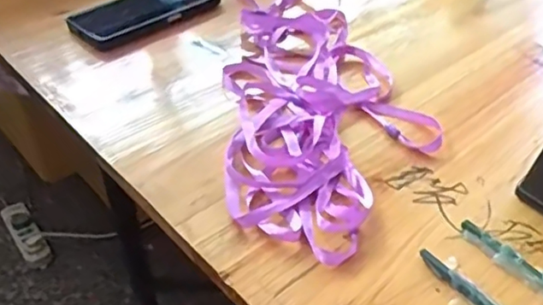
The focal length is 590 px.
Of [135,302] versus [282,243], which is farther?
[135,302]

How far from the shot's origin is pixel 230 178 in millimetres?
479

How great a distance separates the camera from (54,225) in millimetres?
1446

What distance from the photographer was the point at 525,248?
42.7 cm

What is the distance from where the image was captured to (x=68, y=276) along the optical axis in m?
1.350

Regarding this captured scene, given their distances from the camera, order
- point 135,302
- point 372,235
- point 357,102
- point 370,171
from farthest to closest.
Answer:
point 135,302 → point 357,102 → point 370,171 → point 372,235

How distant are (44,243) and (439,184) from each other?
1.157 meters

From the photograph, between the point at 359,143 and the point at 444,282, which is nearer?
the point at 444,282

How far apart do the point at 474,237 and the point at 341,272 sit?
10.5 cm

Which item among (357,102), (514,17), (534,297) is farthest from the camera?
(514,17)

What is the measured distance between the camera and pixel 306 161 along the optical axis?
1.605 feet

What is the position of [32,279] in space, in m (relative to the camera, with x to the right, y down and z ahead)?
(-0.528, 0.284, 1.358)

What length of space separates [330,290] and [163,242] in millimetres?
1001

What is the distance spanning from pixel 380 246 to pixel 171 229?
155mm

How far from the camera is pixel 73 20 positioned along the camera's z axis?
68.3cm

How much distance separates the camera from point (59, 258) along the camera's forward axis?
4.575 ft

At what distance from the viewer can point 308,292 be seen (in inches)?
15.74

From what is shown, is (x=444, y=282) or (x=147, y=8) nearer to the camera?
(x=444, y=282)

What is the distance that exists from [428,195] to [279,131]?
14.2 cm

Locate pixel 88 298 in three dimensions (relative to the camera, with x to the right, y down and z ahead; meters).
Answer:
(-0.392, 0.315, 1.303)

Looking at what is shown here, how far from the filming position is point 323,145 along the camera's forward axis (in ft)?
1.661

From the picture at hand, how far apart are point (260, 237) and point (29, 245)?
44.20 inches

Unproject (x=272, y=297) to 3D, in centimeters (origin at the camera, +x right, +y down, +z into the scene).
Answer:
(0.1, 9.8, 39.7)
